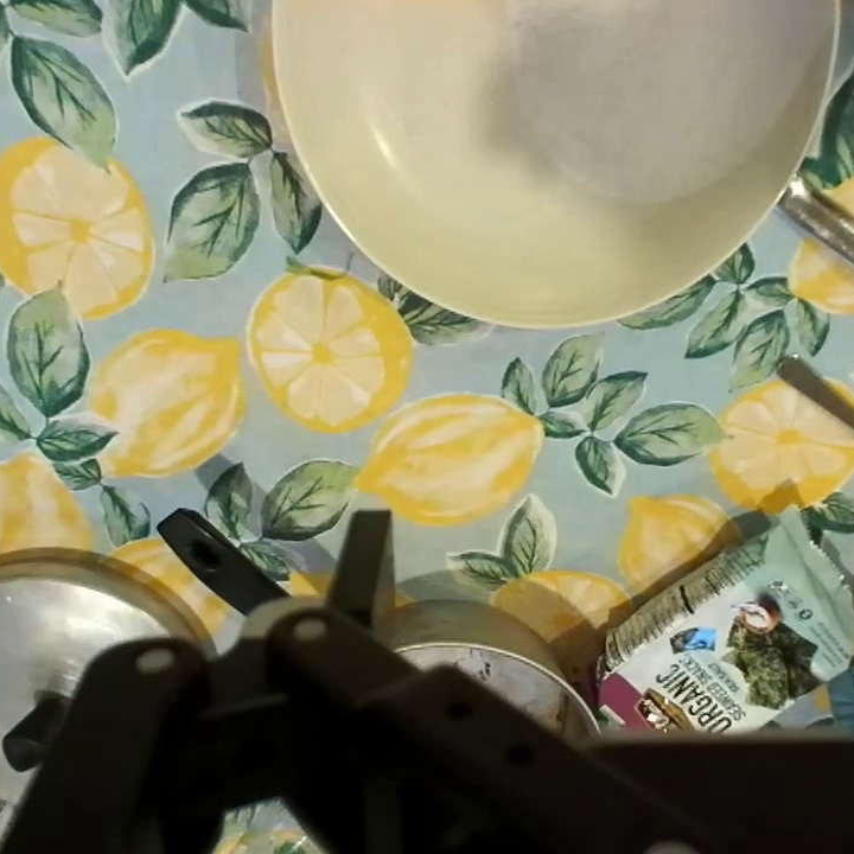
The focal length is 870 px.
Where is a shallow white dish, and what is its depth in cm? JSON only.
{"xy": [496, 199], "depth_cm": 37.3}
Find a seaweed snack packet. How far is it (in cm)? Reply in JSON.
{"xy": [739, 638], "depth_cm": 43.3}
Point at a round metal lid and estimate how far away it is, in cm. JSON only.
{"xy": [38, 609], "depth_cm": 43.0}
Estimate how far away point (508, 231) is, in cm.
37.7
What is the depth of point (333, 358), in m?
0.407
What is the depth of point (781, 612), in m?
0.426
